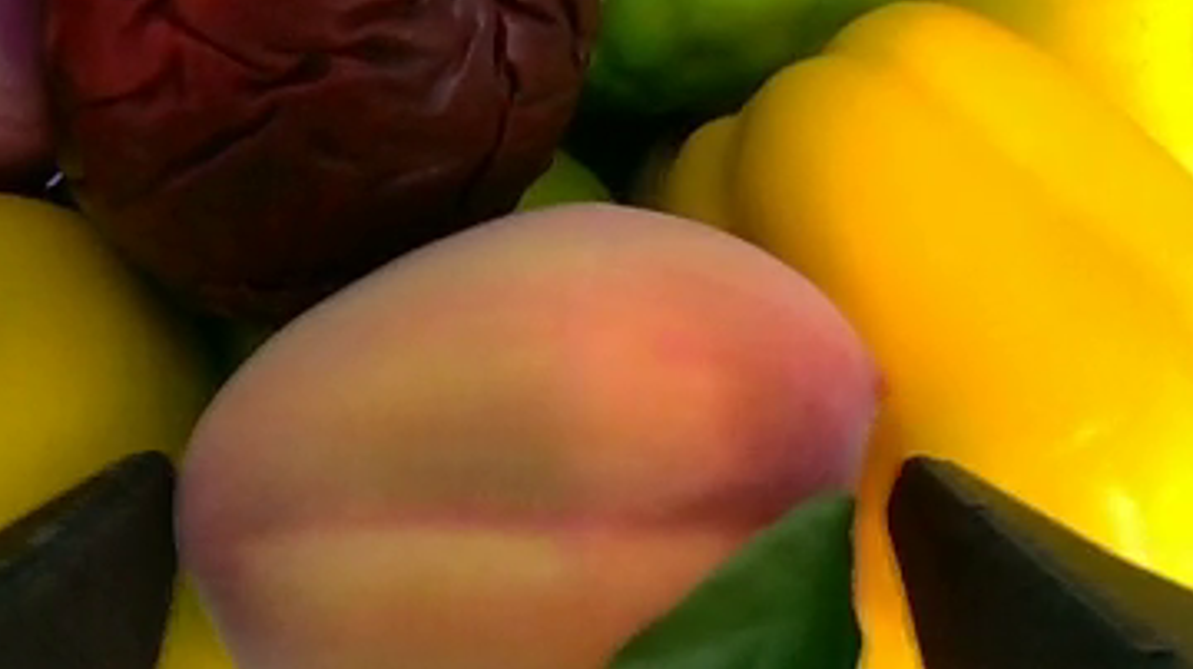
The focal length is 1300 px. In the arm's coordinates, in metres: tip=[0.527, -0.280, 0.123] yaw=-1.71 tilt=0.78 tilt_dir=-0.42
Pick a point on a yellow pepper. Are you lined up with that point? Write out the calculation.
Yellow pepper: pixel (1081, 336)
Going straight down, the gripper lands at: (545, 497)
Offset right in the picture ≈ 0.062 m
Offset up in the picture ≈ 0.019 m
Picture right, in the arm's axes = (cos(yaw), sin(yaw)) = (cos(-1.71), sin(-1.71)) = (-0.139, -0.990)
Picture up, in the arm's axes = (-sin(yaw), cos(yaw)) = (0.990, -0.139)
Move = offset right × picture right + offset up × picture up = 0.062 × (-0.139, -0.990) + 0.019 × (0.990, -0.139) = (0.010, -0.064) m
Target = tip + move = (0.527, -0.280) + (0.010, -0.064) = (0.537, -0.344) m
Distance to move = √(0.010² + (-0.064)²) = 0.065 m
Lined up (within 0.02 m)? 0.065 ≥ 0.02, so no
